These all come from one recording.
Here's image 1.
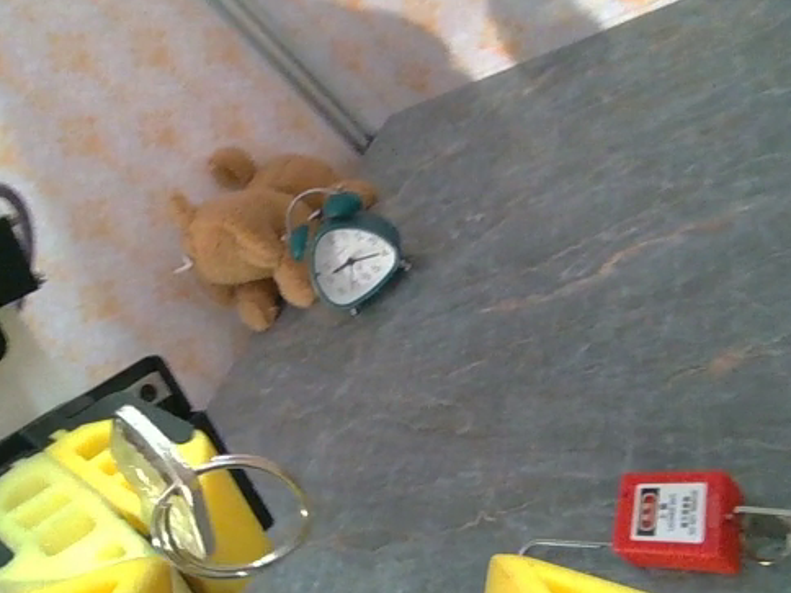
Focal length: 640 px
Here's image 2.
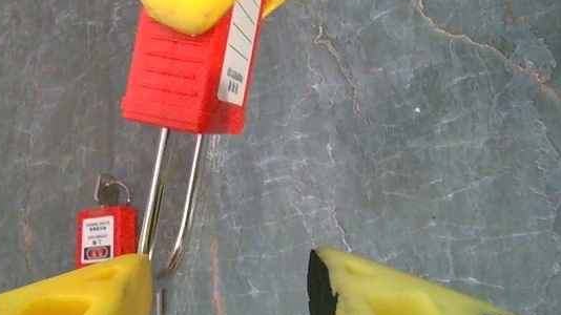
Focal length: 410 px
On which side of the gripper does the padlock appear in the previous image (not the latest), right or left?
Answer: right
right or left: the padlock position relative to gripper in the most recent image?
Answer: left
